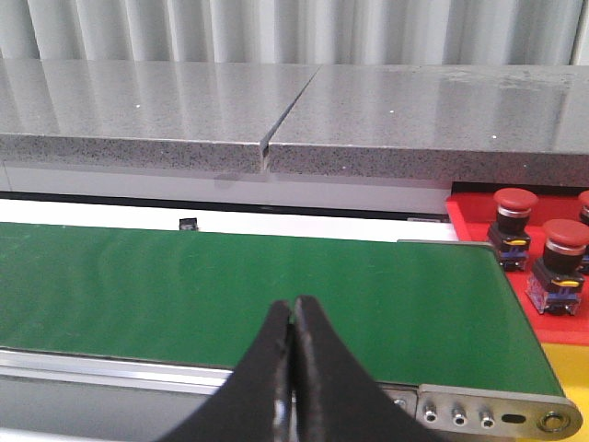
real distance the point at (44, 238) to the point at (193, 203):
224 mm
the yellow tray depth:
321 mm
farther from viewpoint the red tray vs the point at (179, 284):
the red tray
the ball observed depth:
no ball visible
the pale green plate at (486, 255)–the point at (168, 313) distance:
not found
